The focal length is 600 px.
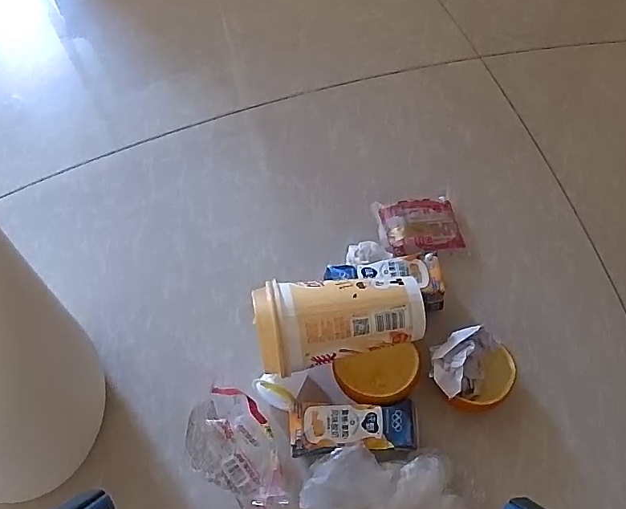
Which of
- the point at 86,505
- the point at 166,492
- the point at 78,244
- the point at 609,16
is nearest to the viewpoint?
the point at 86,505

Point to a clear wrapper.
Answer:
[234, 454]

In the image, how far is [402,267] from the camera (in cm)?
55.1

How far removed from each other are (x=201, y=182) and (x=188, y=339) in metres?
0.19

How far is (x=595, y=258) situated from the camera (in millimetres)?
602

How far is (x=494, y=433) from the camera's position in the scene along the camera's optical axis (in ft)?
1.70

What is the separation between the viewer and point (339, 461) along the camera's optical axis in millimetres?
458

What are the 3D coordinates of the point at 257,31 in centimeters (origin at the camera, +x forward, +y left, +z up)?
(78.4, 7.6, 30.9)

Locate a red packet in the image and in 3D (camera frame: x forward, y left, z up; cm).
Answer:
(420, 226), at (60.2, -10.8, 3.0)

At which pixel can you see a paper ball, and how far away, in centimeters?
(455, 357), 49.4 centimeters

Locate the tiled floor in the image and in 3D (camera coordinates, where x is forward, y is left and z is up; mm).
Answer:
(250, 76), at (741, 78, 229)

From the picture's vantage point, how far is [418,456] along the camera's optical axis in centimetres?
50.3

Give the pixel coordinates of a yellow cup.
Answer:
(335, 321)

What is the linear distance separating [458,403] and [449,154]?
294 mm

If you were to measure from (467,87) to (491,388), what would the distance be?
1.291 ft

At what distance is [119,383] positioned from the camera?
1.831 ft

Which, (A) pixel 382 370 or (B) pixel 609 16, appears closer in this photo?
(A) pixel 382 370

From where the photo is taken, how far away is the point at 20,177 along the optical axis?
69.3cm

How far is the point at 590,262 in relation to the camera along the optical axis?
60.0 centimetres

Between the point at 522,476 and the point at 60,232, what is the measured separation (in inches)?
21.82

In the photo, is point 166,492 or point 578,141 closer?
point 166,492

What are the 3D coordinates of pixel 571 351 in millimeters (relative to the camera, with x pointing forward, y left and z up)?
(554, -258, -89)
